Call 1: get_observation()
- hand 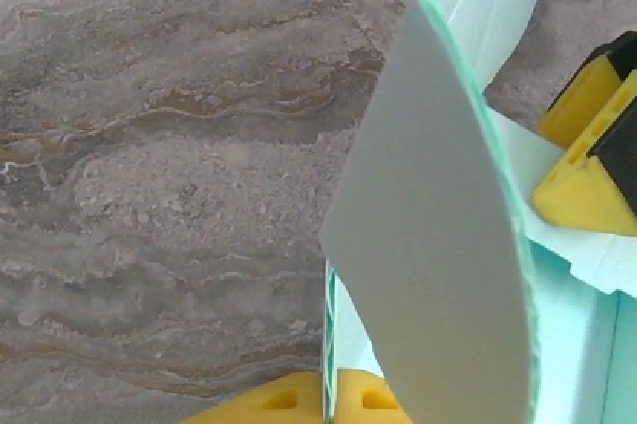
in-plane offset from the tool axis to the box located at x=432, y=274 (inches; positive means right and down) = [+0.4, -1.5]
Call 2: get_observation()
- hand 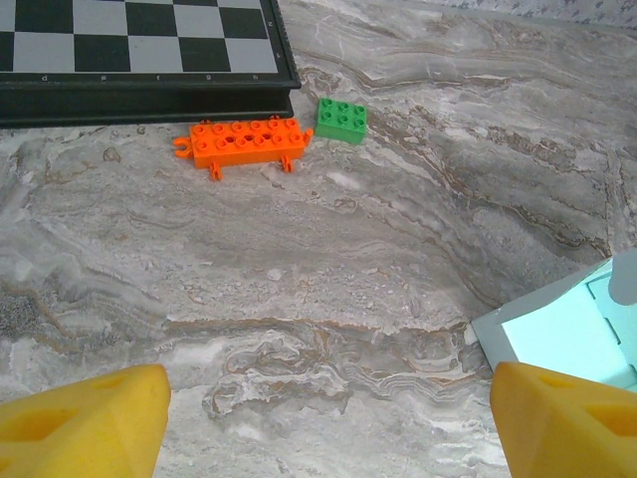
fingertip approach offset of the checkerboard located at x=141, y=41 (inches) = 11.6
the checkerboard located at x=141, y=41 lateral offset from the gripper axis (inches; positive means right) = -6.2
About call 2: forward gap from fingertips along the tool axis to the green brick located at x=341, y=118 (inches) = 12.5
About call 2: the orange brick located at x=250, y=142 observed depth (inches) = 13.3
